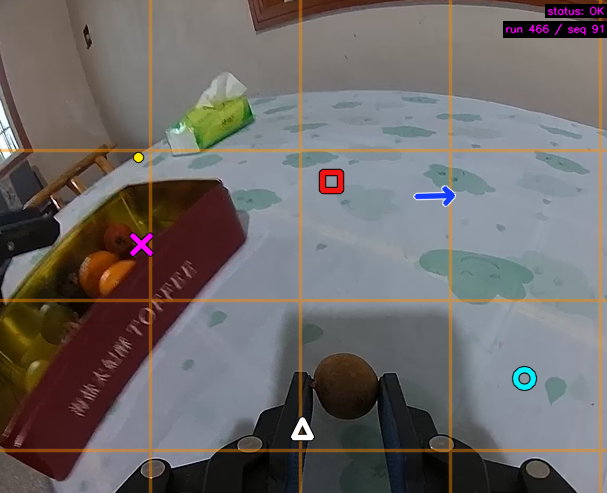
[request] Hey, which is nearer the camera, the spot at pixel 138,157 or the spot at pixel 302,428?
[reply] the spot at pixel 302,428
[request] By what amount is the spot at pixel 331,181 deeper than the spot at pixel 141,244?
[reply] 4.8 cm
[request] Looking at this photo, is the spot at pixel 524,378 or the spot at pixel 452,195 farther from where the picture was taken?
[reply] the spot at pixel 452,195
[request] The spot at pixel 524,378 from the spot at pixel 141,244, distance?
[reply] 27.8 cm
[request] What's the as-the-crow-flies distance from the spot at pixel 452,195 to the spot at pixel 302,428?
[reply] 21.3 cm
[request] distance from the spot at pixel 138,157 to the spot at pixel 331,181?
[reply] 56.8 cm
